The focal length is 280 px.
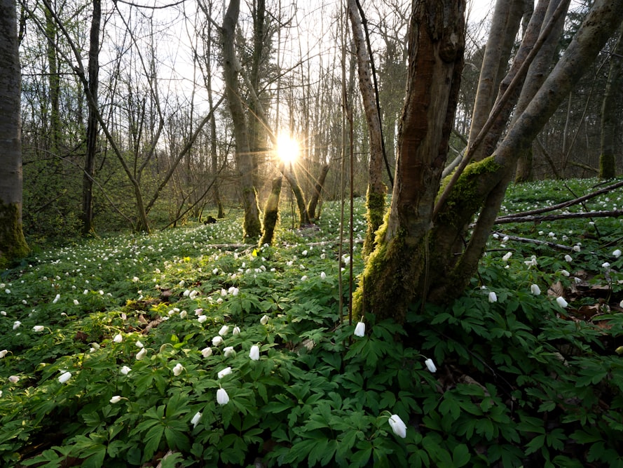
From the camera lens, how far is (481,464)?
1.52 metres

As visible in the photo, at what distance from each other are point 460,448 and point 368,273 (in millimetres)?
1155

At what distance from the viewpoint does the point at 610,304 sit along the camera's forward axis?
2.75 metres

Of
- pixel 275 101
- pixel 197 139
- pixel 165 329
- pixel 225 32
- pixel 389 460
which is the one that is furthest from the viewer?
pixel 197 139

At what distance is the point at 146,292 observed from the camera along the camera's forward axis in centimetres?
402

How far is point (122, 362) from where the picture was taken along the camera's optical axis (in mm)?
2376

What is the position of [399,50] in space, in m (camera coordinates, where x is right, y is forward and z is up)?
(2.62, 8.62, 5.52)

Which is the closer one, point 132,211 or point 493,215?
point 493,215

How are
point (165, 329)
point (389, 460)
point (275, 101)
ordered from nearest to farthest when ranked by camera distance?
point (389, 460) < point (165, 329) < point (275, 101)

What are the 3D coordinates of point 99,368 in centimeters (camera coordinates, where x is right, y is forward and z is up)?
(-153, 202, -97)

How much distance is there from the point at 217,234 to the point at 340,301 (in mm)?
8727

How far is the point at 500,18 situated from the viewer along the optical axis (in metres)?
2.87

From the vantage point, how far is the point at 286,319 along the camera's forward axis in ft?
8.01

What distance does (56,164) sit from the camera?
12163 millimetres

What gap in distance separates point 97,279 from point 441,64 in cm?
614

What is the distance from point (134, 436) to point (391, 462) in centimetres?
145

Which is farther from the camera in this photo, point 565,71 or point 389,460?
point 565,71

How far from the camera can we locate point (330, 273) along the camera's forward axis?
3.22m

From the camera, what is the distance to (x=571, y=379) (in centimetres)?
172

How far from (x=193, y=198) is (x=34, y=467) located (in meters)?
23.3

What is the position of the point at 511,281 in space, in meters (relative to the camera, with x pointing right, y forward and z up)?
(1.85, 2.67, -0.44)

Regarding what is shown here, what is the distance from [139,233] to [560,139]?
3411 cm
